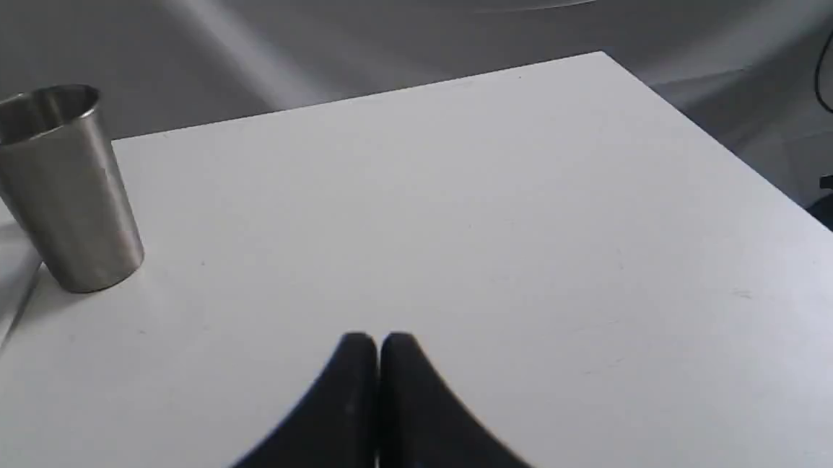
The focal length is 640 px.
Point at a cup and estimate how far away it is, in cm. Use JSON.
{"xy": [58, 188], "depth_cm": 40.9}
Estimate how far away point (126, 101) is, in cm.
117.2
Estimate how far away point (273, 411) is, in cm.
34.5
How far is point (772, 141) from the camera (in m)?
1.58
